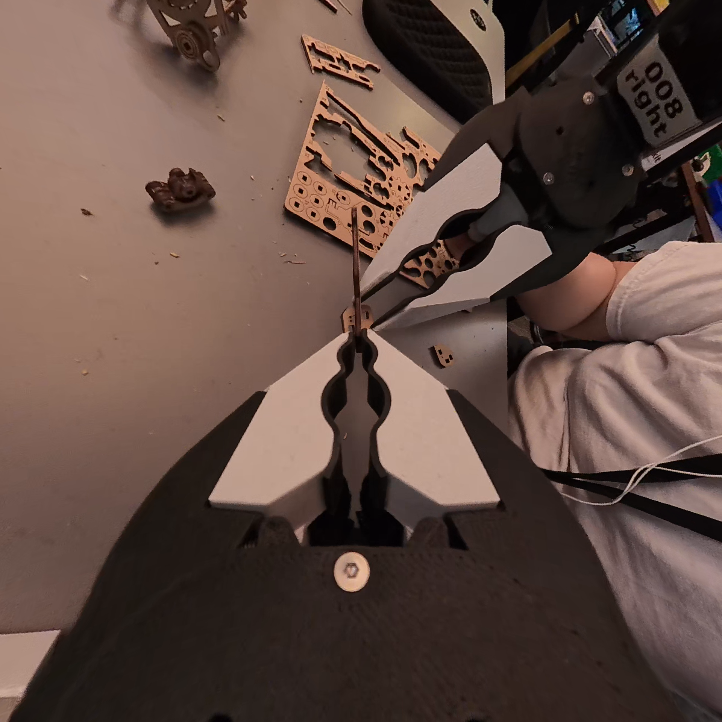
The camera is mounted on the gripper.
<question>From where this photo was taken, how far away is pixel (687,652)? Roughly is fine.</question>
<answer>about 0.22 metres</answer>
<question>From the camera, how far is pixel (592,224)? Roughly is fine.</question>
<answer>about 0.16 metres</answer>
<question>Give me the range from the camera to pixel (18,659). Roughly is fine.</question>
<answer>about 0.09 metres</answer>
<question>Depth of pixel (648,511) from the viewer? Roughly is fine.</question>
<answer>about 0.23 metres</answer>
<question>Please determine how far apart pixel (592,224) and pixel (106,367) are. Roughly is fine.</question>
<answer>about 0.24 metres</answer>
<question>How far away does pixel (356,512) sit from the point where this was shot? Roughly is fine.</question>
<answer>about 0.18 metres</answer>
<question>Measure how far pixel (18,659) and pixel (229,286) are from each other. Roughly is fine.</question>
<answer>about 0.16 metres</answer>
<question>which one is more distant pixel (229,286) or pixel (106,367)</question>
<answer>pixel (229,286)</answer>
